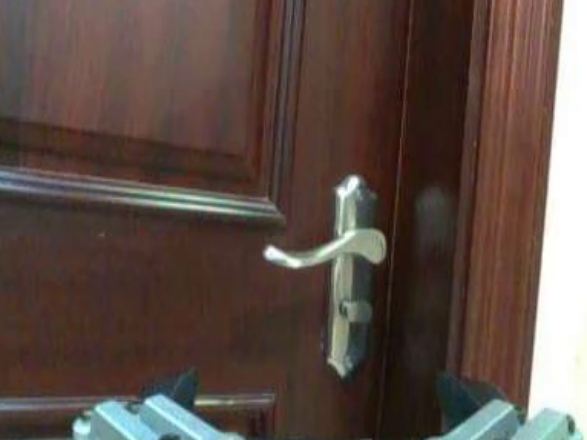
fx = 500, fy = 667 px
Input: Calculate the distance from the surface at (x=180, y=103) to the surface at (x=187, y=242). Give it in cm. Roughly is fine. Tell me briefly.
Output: Roughly 9 cm.
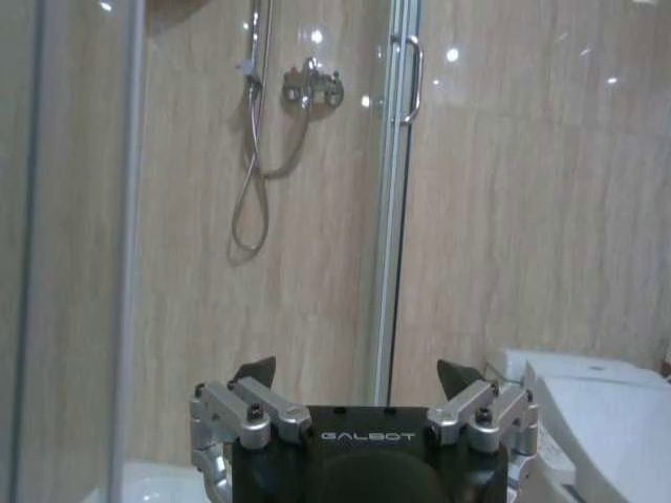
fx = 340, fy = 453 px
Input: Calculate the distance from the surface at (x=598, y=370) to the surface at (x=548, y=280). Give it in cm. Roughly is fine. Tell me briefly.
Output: Roughly 31 cm.
